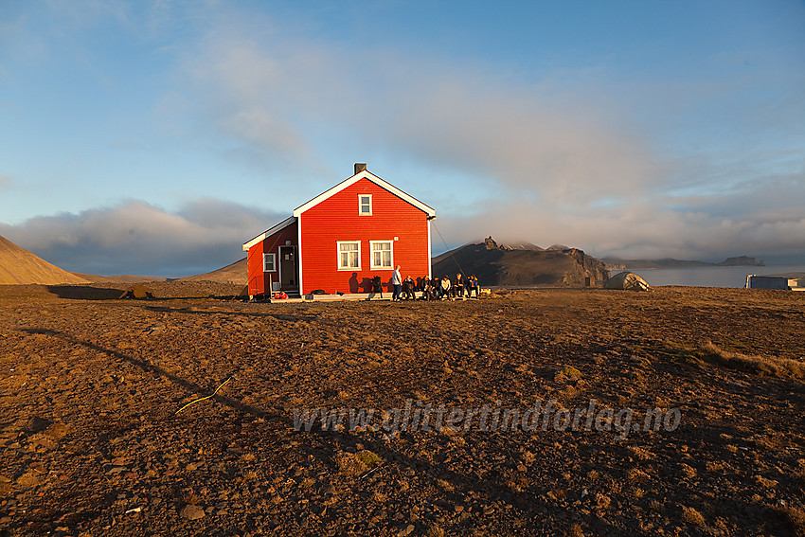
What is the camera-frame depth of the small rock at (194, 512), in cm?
460.5
